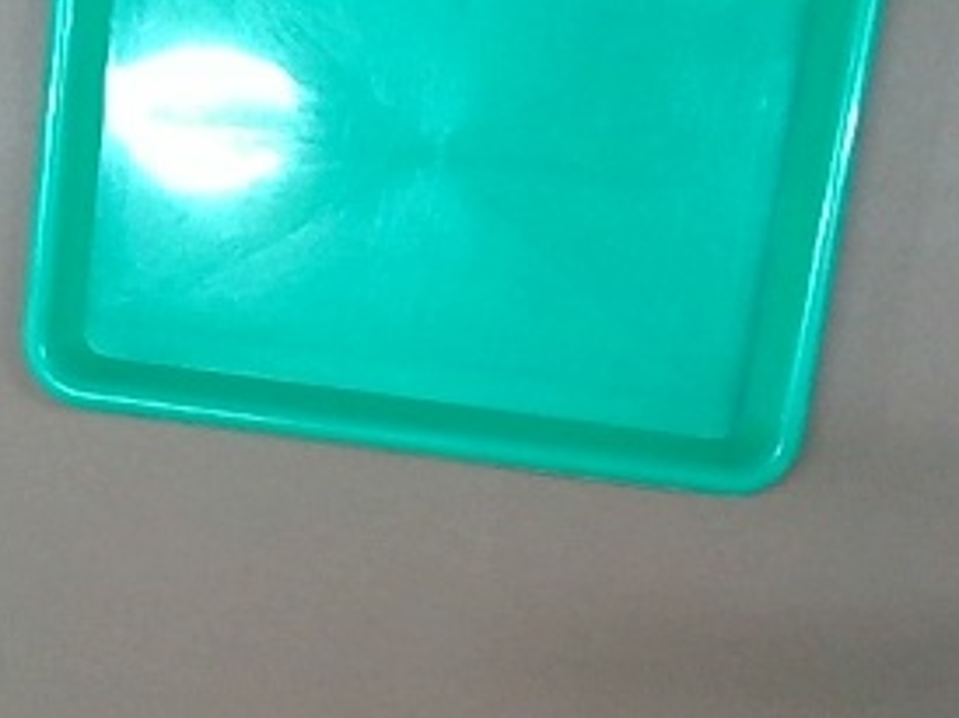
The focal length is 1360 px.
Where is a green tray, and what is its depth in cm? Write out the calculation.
Pixel: (446, 145)
Edges: (45, 91), (840, 195)
Apparent size = sqrt((840 - 45)^2 + (195 - 91)^2) = 802 px
Actual size: about 33.4 cm
Depth = focal length * actual size / apparent size = 1360 * 33.4 / 802 = 56.6 cm
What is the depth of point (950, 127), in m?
0.58
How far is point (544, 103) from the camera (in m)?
0.58
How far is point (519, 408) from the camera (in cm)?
60.5
